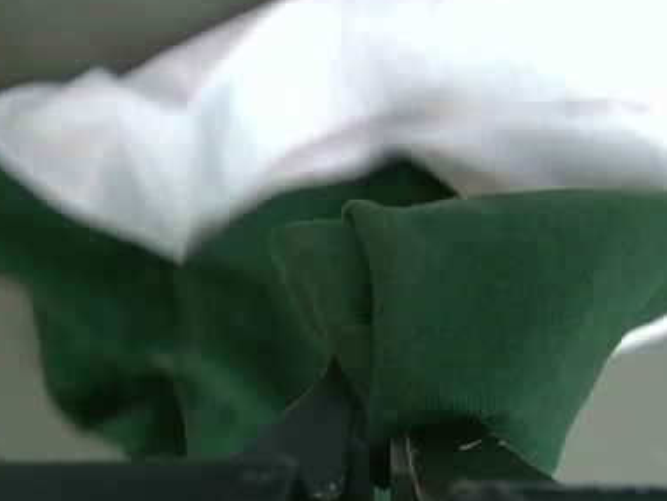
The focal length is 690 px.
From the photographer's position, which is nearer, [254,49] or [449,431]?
[449,431]

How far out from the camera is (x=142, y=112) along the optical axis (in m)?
0.199

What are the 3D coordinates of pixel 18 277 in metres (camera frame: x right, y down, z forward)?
(-0.093, 0.008, 0.207)

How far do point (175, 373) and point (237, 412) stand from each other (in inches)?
0.92

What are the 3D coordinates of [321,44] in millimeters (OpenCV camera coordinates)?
(-3, -59, 197)

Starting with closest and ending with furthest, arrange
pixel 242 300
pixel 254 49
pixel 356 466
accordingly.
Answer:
1. pixel 356 466
2. pixel 254 49
3. pixel 242 300

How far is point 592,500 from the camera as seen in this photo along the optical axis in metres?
0.032

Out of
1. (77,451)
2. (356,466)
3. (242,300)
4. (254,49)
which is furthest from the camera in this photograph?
(77,451)

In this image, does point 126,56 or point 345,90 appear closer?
point 345,90

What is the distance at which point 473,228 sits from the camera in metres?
0.123

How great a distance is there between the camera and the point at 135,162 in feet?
0.674

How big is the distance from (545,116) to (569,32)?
25 mm

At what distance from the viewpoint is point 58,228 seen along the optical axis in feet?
0.686

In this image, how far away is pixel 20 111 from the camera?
21.1cm

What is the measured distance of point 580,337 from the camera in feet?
0.407

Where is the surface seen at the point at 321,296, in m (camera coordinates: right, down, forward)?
(-0.002, 0.008, 0.117)

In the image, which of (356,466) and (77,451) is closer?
(356,466)

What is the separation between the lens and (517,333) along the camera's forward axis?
0.370 ft

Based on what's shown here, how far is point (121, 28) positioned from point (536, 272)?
16.5 cm

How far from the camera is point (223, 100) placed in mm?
198

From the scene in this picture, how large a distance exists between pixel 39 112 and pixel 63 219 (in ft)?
0.107

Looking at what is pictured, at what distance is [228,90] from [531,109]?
8.8 centimetres

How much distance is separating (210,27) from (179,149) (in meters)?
0.049
